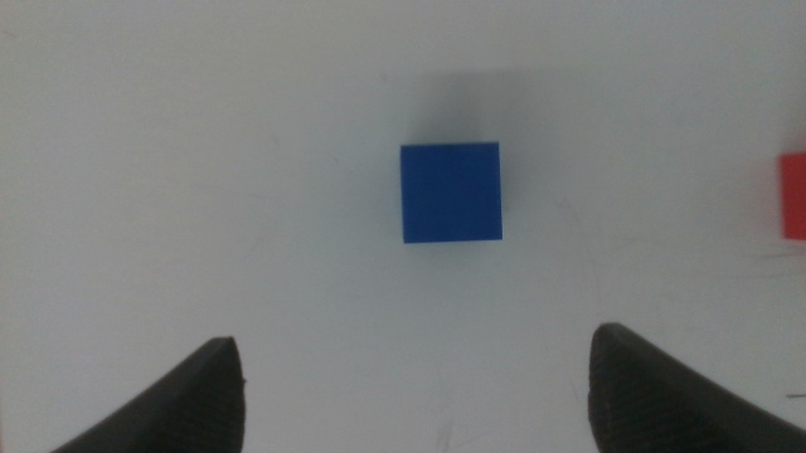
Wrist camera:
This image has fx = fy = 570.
- Drawing a vertical divider line midway between the blue cube at (448, 171) and the red block at (794, 161), which side of it is the blue cube at (448, 171) on, right or left?
= left
- If a robot told to pick up whichever of the red block at (794, 161) or the blue cube at (448, 171) is on the left grabbed the wrong one, which did it grab?
= the red block
